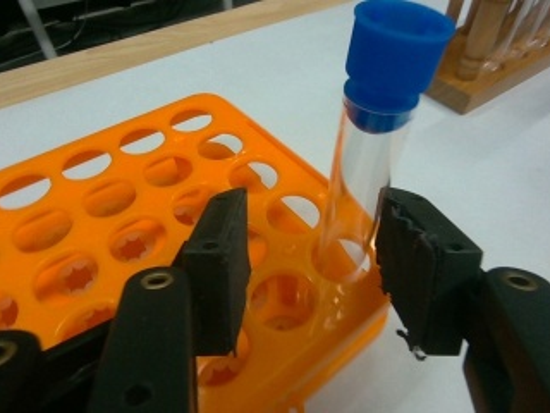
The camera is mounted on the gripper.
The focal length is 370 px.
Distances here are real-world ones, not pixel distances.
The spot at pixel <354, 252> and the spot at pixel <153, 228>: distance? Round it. 6 cm
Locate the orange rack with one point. <97, 224>
